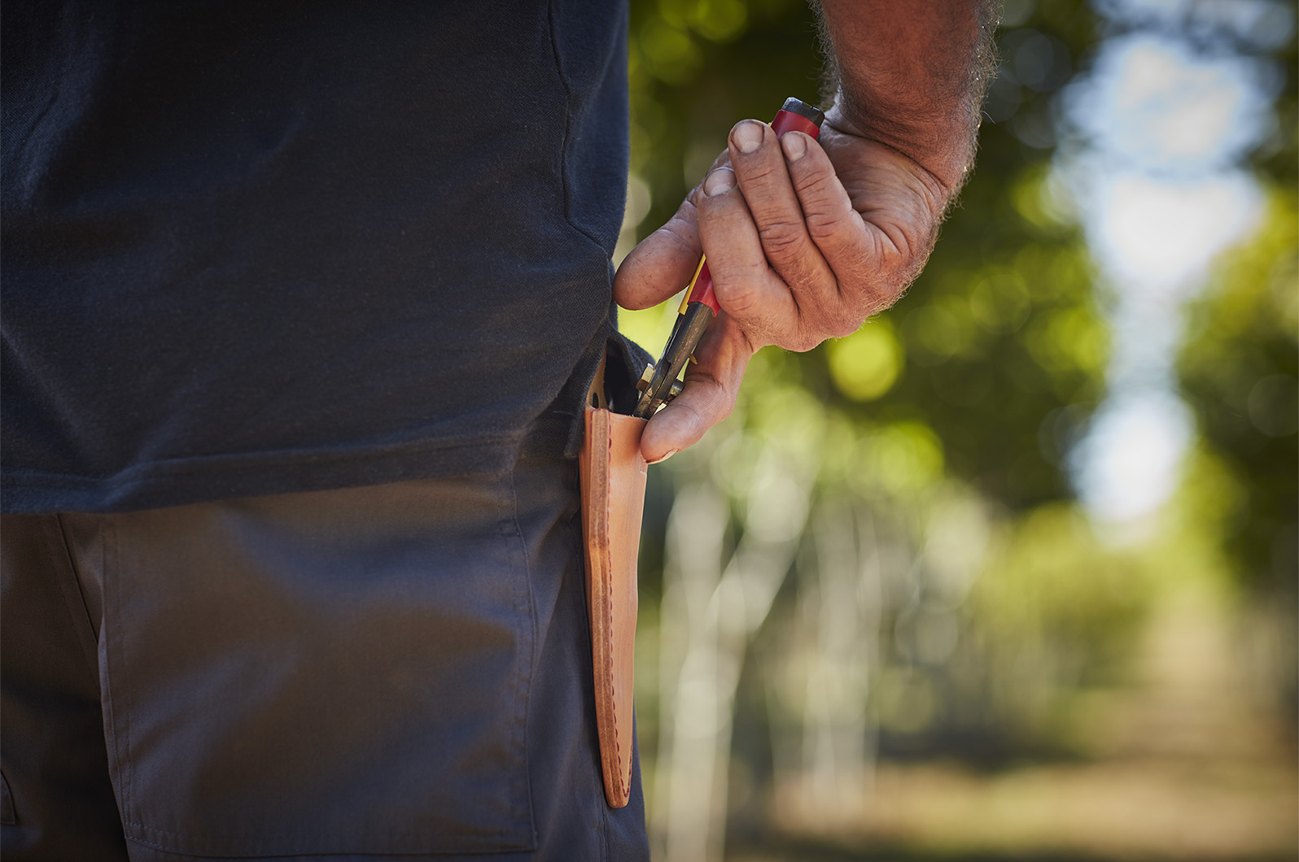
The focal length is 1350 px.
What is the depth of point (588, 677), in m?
0.62
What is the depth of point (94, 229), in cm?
55.0
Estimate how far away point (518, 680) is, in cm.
56.7
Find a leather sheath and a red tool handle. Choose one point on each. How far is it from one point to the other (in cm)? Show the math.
Leather sheath: pixel (610, 576), depth ≈ 61.9 cm
Red tool handle: pixel (780, 128), depth ≈ 66.3 cm
Offset in the image plane ≈ 23.1 cm
Depth offset = 66.3 − 61.9 = 4.4 cm
Total distance = √(offset in the image plane² + depth offset²) = √(23.1² + 4.4²) = 23.5 cm
